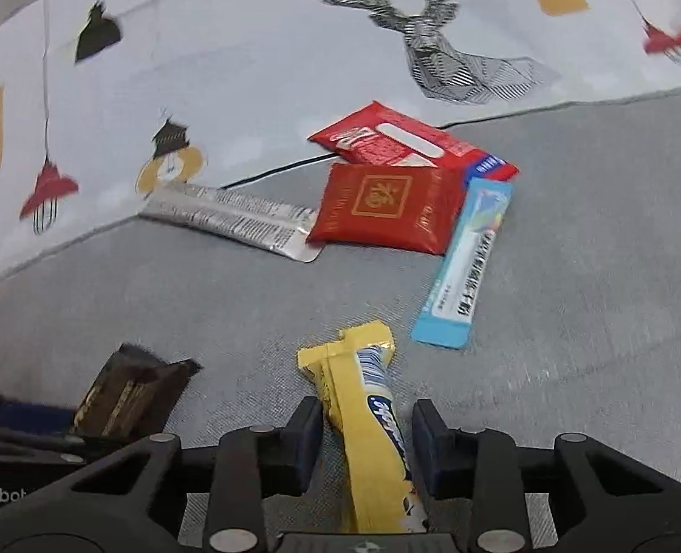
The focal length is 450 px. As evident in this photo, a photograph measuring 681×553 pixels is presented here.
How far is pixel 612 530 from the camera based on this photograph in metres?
0.050

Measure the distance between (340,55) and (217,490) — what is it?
1.175 ft

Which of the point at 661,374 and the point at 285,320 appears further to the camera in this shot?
the point at 285,320

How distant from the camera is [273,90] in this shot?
350 millimetres

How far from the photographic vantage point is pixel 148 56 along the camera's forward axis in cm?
35.8

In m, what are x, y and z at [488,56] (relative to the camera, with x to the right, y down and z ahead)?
(0.123, -0.190, 0.342)

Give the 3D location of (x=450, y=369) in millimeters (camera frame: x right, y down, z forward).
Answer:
(44, 37, 175)

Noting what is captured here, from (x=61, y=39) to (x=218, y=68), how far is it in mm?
199

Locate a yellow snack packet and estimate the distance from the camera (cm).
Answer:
[367,399], 13.4 cm

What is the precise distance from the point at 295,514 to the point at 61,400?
154 millimetres

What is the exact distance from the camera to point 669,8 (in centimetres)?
33.7

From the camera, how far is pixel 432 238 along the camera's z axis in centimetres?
22.3

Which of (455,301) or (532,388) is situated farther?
(455,301)

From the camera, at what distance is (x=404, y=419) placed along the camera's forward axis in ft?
0.523

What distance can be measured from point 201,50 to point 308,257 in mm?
248

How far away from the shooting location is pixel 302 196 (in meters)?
0.282

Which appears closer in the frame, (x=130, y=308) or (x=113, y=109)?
(x=130, y=308)

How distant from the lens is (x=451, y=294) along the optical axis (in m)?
0.198
